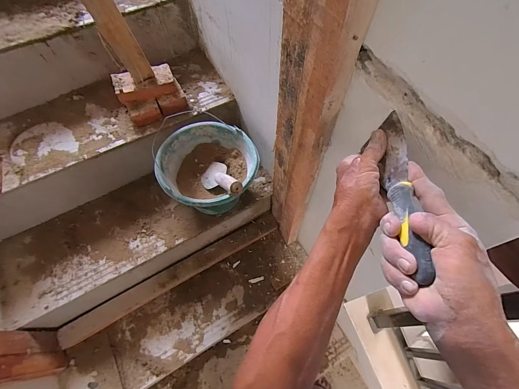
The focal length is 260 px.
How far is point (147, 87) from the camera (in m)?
0.71
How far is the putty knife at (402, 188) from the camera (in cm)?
28.7
